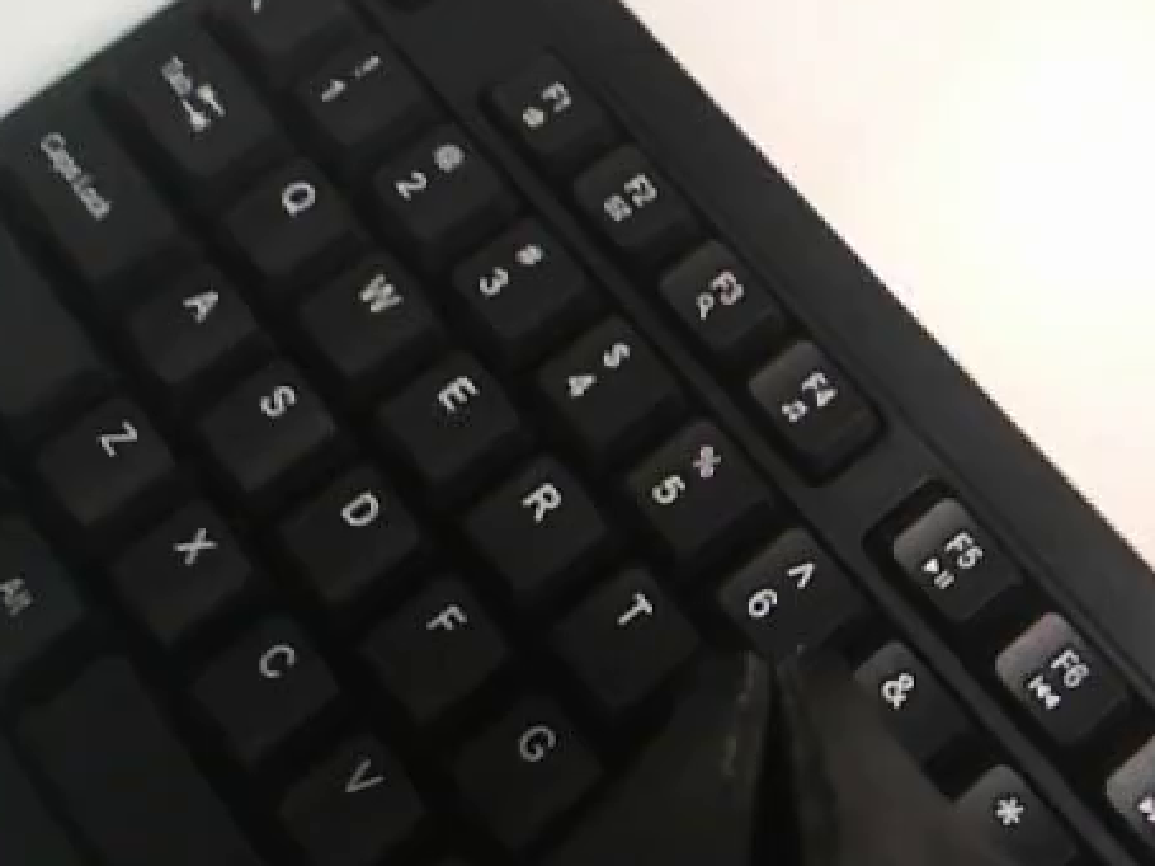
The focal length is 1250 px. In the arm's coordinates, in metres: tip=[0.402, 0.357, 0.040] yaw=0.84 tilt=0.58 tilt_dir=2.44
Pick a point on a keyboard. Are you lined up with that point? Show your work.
Keyboard: pixel (420, 392)
Going straight down, the gripper lands at: (766, 794)
Gap right in the picture ≈ -0.046 m
Gap up in the picture ≈ 0.050 m
Picture right, in the arm's axes = (cos(yaw), sin(yaw)) = (cos(0.84), sin(0.84)) = (0.667, 0.745)
Picture up, in the arm's axes = (-sin(yaw), cos(yaw)) = (-0.745, 0.667)
Move = gap right · picture right + gap up · picture up = -0.046 · (0.667, 0.745) + 0.050 · (-0.745, 0.667) = (-0.068, -0.001) m
New position = tip + move = (0.402, 0.357) + (-0.068, -0.001) = (0.334, 0.356) m
Distance to move = √((-0.068)² + (-0.001)²) = 0.068 m
Lined up (within 0.02 m)? 0.068 ≥ 0.02, so no
